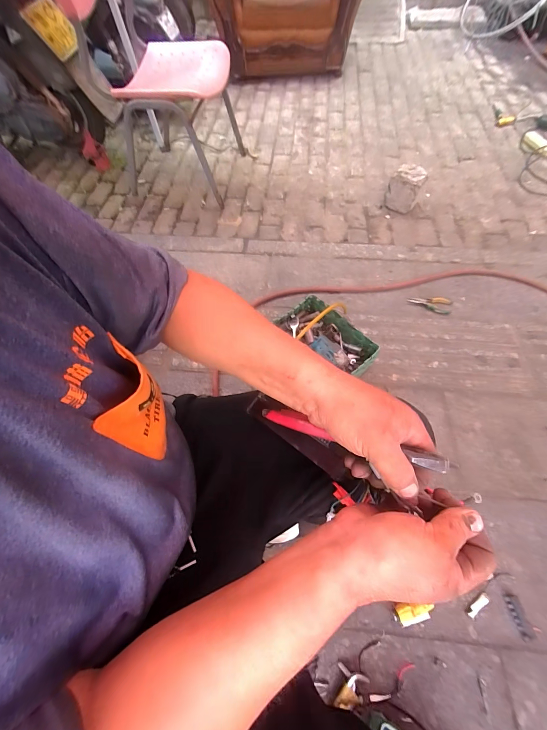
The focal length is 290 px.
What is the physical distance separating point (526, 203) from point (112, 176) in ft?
7.191

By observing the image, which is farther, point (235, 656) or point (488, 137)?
point (488, 137)

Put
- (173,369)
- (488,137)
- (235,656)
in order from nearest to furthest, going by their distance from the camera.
(235,656), (173,369), (488,137)

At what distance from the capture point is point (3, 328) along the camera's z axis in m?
0.168

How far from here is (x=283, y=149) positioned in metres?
1.688

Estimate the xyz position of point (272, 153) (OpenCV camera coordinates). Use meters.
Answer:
(-0.004, -1.215, 1.645)

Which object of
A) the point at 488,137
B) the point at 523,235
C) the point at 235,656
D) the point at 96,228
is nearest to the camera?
the point at 235,656

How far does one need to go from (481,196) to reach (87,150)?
84.40 inches

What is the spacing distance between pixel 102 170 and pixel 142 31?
0.658 m

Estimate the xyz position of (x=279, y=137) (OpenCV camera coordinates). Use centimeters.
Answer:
(3.5, -135.6, 171.1)

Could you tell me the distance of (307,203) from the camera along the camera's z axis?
1.444 m

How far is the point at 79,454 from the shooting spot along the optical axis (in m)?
0.204

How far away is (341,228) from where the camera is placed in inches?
53.84

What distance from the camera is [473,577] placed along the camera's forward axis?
0.749ft

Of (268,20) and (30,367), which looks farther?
(268,20)

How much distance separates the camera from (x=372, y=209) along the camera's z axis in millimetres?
1437

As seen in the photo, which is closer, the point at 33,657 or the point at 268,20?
the point at 33,657

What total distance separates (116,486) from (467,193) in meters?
1.991

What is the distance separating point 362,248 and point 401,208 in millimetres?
335

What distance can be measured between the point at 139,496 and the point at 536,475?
102.6 cm

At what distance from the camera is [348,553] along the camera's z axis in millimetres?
225

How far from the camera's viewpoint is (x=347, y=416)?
9.86 inches

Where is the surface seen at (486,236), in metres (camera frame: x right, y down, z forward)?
(0.993, -0.597, 1.332)
